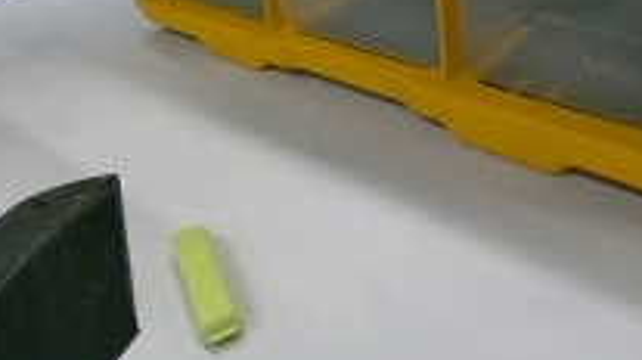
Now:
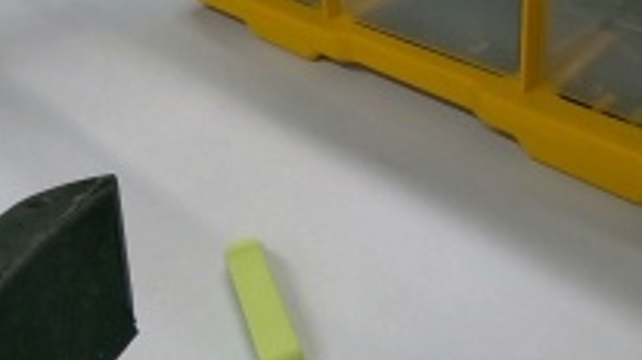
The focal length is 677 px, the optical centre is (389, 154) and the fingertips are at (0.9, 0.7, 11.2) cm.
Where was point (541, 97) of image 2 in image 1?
[462, 83]
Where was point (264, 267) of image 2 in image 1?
[206, 247]
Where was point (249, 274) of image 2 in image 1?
[192, 254]
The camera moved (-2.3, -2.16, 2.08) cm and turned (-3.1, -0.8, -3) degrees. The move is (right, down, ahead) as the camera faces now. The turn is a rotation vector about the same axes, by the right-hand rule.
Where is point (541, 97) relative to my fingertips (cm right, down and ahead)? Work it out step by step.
Same point in image 1: (462, 83)
Lens distortion: small
With the camera's turn undone = (462, 83) rotated by (3.1, 0.8, 3) degrees = (477, 50)
Shift in x = 477 - 541 = -64 px
Pixels from centre = 477 - 389 = 88 px
Depth = (focal length * move right - pixels from centre * move ahead) / shift = (677 * (-2.3) - 88 * 2.08) / (-64) = (-1557.1 - 183.04) / (-64) = -1740.14 / (-64) = 27.2 cm
Right of the camera = (x - centre x) * depth / focal length = (541 - 389) * 27.2 / 677 = 6.1 cm
Down from the camera = (y - centre y) * depth / focal length = (97 - 154) * 27.2 / 677 = -2.3 cm
From the fingertips = (right, down, depth) - fingertips = (6.1, -2.3, 27.2) - (0.9, 0.7, 11.2) = (5.2, -3.0, 16.0) cm
Is that point where the fingertips would close? no
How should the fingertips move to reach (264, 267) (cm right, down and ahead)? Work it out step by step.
Same point in image 1: (206, 247)
Lens distortion: small
With the camera's turn undone = (206, 247) rotated by (3.1, 0.8, 3) degrees = (213, 200)
Shift in y = 200 - 267 = -67 px
Pixels from centre = 200 - 154 = 46 px
Depth = (focal length * move down - pixels from centre * move ahead) / shift = (677 * (-2.16) - 46 * 2.08) / (-67) = (-1462.32 - 95.68) / (-67) = -1558 / (-67) = 23.3 cm
Right of the camera = (x - centre x) * depth / focal length = (264 - 389) * 23.3 / 677 = -4.3 cm
Down from the camera = (y - centre y) * depth / focal length = (267 - 154) * 23.3 / 677 = 3.9 cm
From the fingertips = (right, down, depth) - fingertips = (-4.3, 3.9, 23.3) - (0.9, 0.7, 11.2) = (-5.2, 3.2, 12.1) cm
Is that point where the fingertips would close? no
